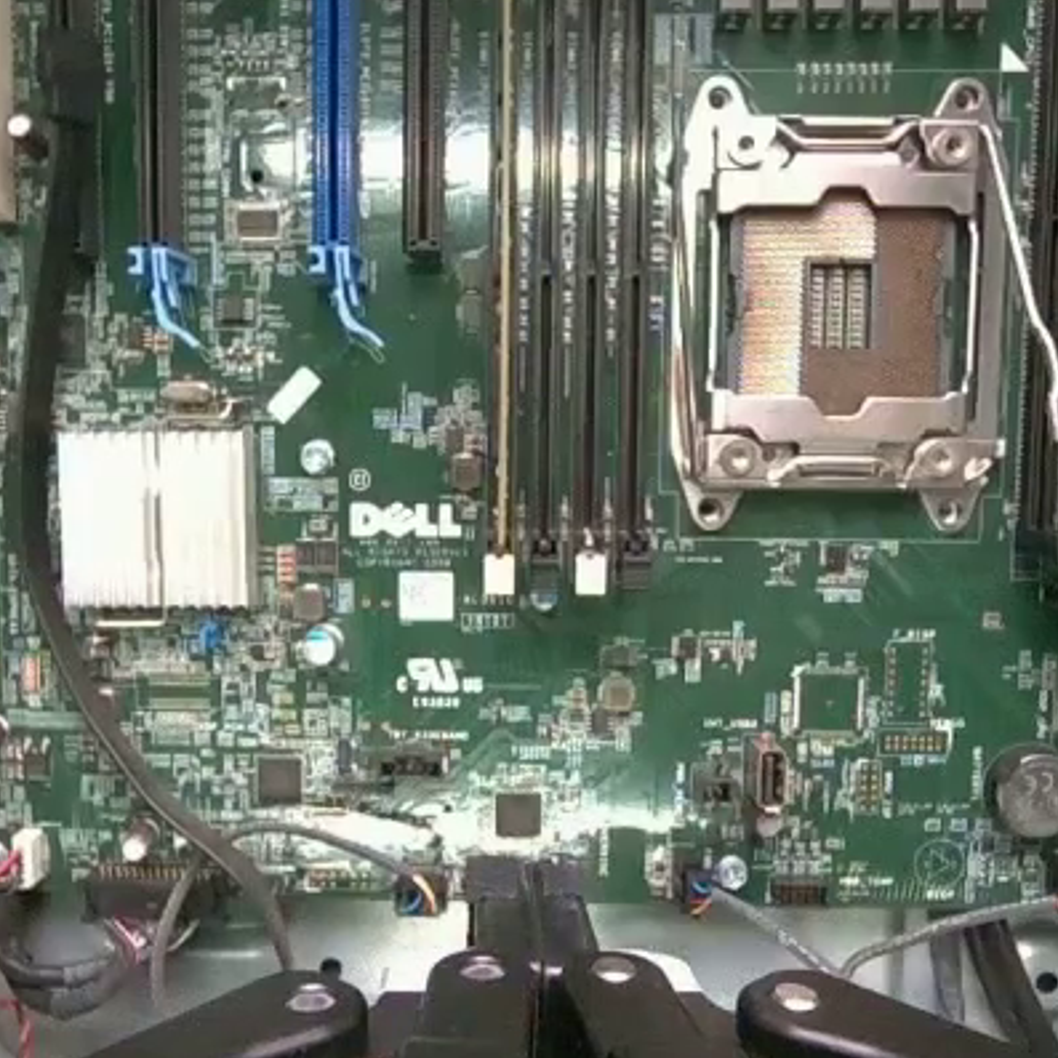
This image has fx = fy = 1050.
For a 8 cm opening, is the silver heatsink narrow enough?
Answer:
yes
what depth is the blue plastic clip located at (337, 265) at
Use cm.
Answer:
23.2
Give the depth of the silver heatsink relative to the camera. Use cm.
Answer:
24.5
